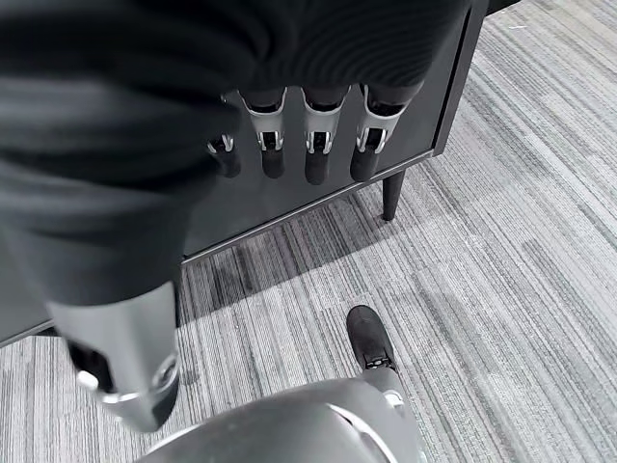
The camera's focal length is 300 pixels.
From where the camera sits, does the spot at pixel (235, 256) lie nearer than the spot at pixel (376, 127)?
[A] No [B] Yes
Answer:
A
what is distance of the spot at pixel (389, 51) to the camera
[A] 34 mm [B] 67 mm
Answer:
B
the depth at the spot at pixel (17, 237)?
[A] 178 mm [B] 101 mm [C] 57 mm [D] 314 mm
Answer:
C
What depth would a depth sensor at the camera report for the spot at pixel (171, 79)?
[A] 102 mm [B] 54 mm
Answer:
B
